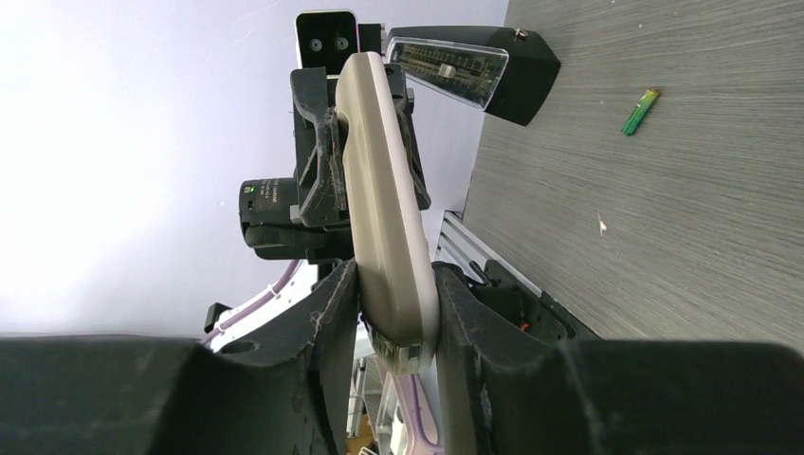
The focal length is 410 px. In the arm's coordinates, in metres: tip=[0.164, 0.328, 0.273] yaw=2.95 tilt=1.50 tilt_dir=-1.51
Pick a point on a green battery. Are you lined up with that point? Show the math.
Green battery: pixel (648, 99)
Going straight down, the gripper lands: right of the image
Gap right in the image: about -0.067 m
Gap up in the image: about 0.201 m
Image right, in the arm's axes = (cos(yaw), sin(yaw)) = (cos(2.95), sin(2.95)) = (-0.982, 0.190)
Image up, in the arm's axes = (-sin(yaw), cos(yaw)) = (-0.190, -0.982)
Move = gap right * image right + gap up * image up = -0.067 * (-0.982, 0.190) + 0.201 * (-0.190, -0.982) = (0.028, -0.210) m
Target = tip + move = (0.164, 0.328) + (0.028, -0.210) = (0.192, 0.118) m
Length of the move = sqrt(0.028^2 + (-0.210)^2) = 0.212 m
Lined up (within 0.02 m)? 0.212 >= 0.02, so no
